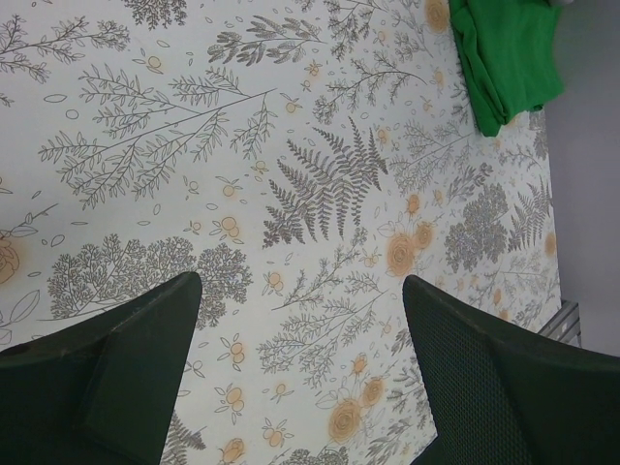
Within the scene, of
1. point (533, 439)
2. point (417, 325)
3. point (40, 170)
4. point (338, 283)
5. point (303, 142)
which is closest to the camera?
point (533, 439)

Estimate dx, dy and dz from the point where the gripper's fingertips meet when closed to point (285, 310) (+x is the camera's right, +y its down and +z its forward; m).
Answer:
(-0.013, 0.044, 0.166)

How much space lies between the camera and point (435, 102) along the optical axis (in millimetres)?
416

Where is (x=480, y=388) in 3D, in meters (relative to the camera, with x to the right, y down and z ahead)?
(0.039, 0.034, 0.083)

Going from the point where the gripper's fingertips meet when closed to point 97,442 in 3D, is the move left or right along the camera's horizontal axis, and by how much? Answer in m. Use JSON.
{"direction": "left", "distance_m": 0.041}

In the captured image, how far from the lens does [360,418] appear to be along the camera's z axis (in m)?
0.37

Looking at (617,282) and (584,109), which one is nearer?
(584,109)

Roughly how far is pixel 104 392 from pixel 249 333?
221mm

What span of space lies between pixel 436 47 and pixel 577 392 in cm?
43.9

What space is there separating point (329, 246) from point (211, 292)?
0.11 meters

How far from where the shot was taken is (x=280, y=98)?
0.30 metres

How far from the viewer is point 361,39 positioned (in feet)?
1.15

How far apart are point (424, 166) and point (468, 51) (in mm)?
145

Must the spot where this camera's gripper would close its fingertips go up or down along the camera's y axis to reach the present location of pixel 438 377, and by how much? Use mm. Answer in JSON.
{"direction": "down", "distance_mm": 23}

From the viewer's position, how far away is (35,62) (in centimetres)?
20.9

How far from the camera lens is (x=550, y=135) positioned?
603 millimetres

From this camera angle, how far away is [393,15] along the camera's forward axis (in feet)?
1.22

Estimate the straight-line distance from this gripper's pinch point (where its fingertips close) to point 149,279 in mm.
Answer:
143

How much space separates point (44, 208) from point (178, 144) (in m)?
0.09

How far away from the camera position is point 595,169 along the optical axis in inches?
22.55

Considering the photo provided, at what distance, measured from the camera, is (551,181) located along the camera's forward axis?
0.62 m

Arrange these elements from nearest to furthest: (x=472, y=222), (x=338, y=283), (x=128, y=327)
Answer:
(x=128, y=327) → (x=338, y=283) → (x=472, y=222)

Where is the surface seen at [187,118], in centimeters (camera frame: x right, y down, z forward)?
(-7.9, -8.1, 26.0)

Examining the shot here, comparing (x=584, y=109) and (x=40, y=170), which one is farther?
(x=584, y=109)

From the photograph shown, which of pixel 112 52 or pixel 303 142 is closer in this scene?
pixel 112 52

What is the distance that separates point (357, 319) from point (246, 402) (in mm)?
128

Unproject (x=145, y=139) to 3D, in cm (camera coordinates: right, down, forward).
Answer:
(-10.1, -6.3, 24.5)
